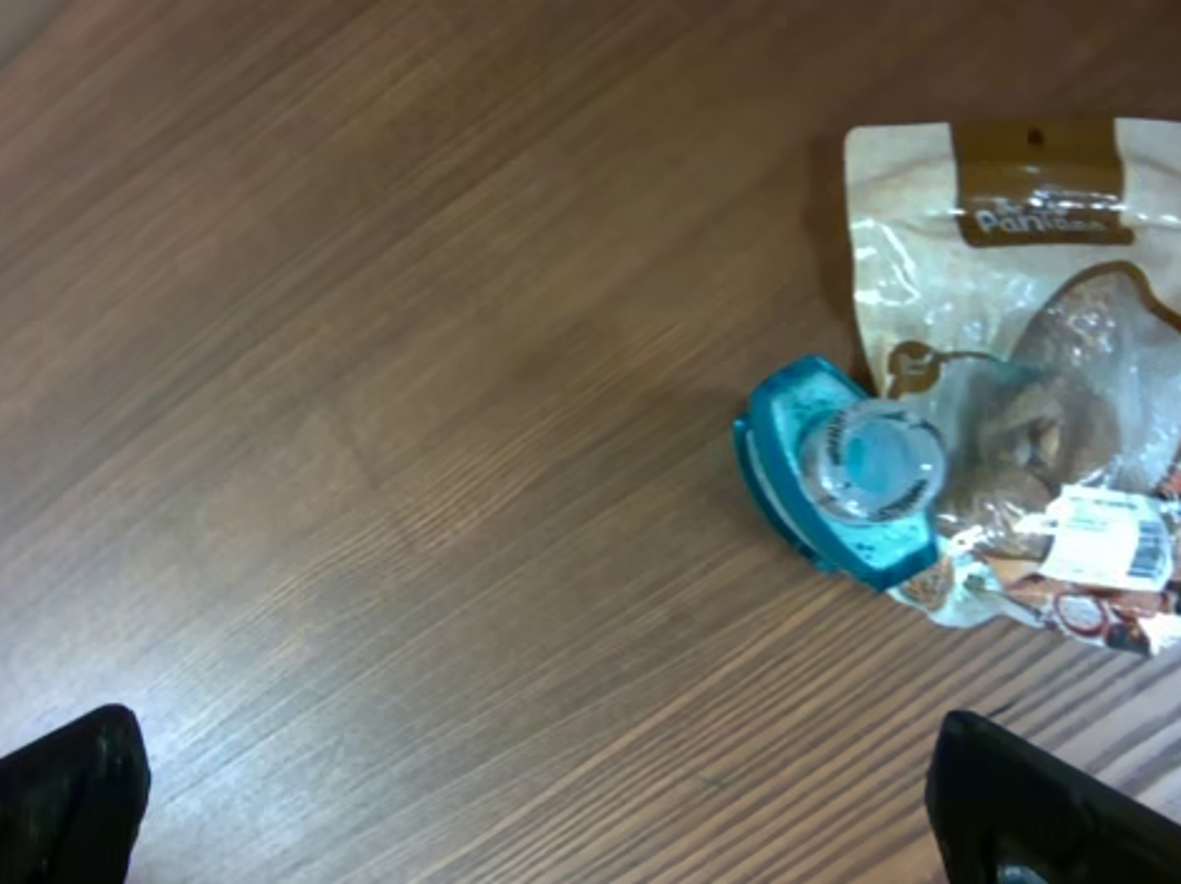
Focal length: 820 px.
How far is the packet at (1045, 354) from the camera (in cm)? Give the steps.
Actual size ≈ 21.6 cm
Edge pixels: (1031, 122), (1063, 631)
Size in pixels = √((1063 - 1031)² + (631 - 122)²) = 510 px
Depth = focal length × actual size / size in pixels = 820 × 21.6 / 510 = 34.7 cm
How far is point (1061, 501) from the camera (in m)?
0.321
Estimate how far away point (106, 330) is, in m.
0.445
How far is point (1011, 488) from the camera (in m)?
0.328
